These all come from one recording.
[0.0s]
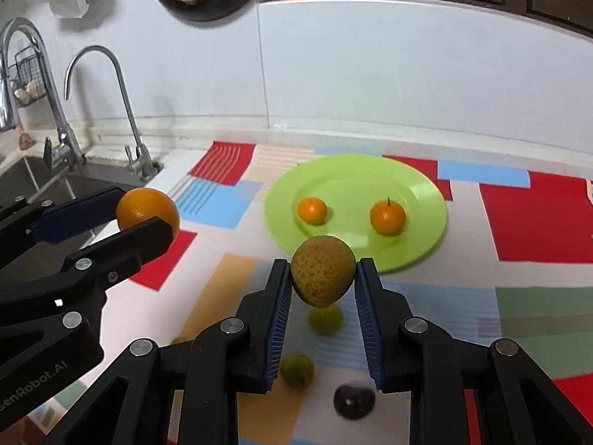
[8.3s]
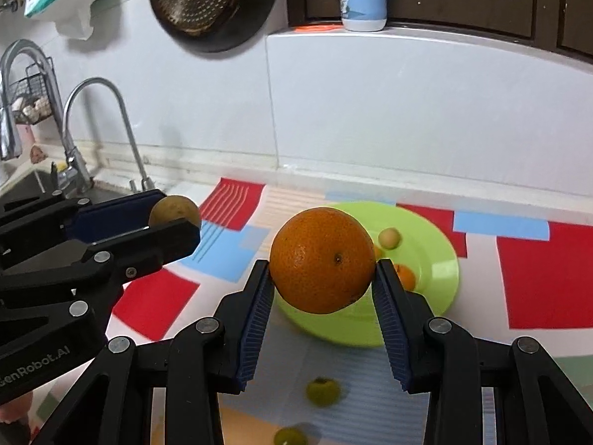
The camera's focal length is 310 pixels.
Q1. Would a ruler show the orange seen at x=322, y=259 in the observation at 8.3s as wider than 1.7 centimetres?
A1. Yes

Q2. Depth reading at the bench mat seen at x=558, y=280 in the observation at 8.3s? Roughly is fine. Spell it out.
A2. Thirty centimetres

